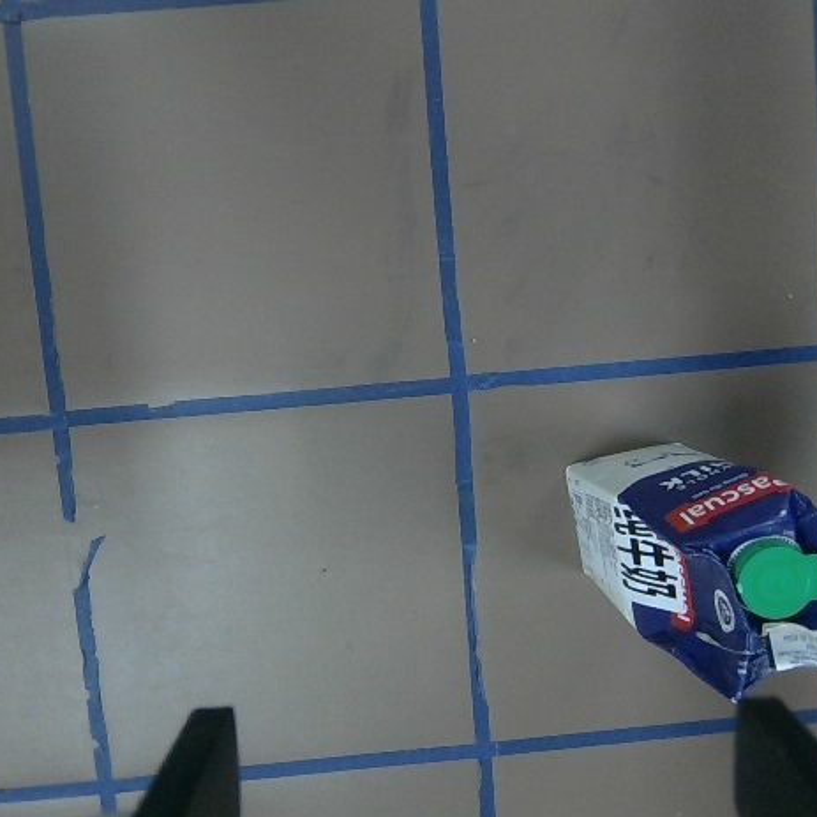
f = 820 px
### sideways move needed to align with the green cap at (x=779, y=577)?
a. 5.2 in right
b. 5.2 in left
a

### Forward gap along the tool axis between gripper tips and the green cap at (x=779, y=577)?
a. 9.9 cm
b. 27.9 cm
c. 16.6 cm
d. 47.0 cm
c

